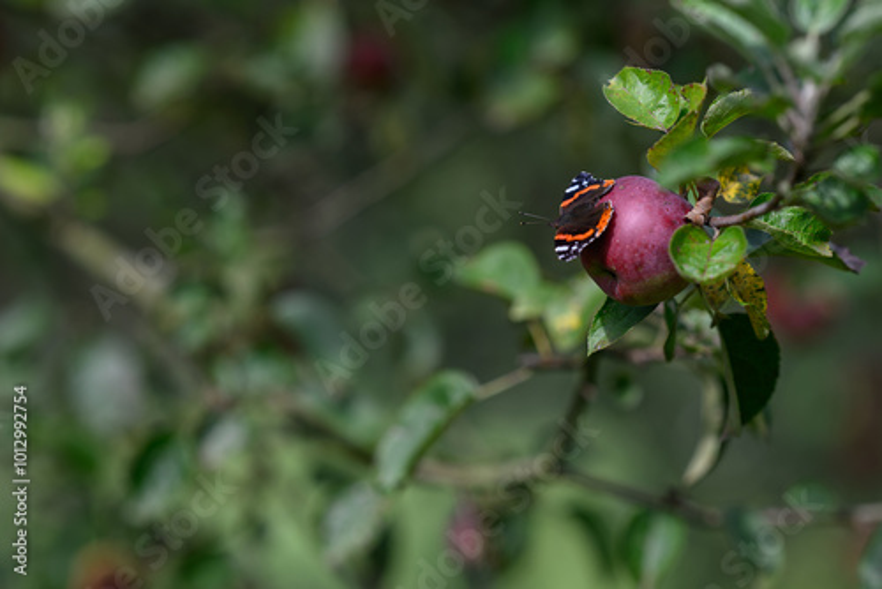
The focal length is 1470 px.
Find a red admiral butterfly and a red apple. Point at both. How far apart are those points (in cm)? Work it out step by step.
Red admiral butterfly: pixel (581, 216), depth ~ 71.3 cm
Red apple: pixel (637, 244), depth ~ 69.8 cm
Difference across the image ~ 2.9 cm
Depth difference = 71.3 - 69.8 = 1.5 cm
Distance = sqrt(difference across the image**2 + depth difference**2) = sqrt(2.9**2 + 1.5**2) = 3.3 cm
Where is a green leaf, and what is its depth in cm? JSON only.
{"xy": [420, 425], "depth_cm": 86.6}
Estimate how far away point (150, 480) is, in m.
1.115
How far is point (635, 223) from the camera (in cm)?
70.3
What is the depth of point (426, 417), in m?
0.869
